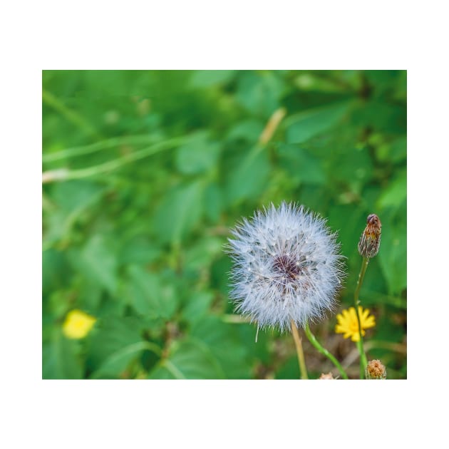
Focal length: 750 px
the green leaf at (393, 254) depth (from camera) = 12.8 inches
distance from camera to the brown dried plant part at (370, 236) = 10.8 inches
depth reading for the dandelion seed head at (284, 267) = 10.8 inches
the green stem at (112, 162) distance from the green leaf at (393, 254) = 7.3 inches
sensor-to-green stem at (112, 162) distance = 17.1 inches
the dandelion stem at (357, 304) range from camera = 11.8 inches
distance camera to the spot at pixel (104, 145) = 17.2 inches
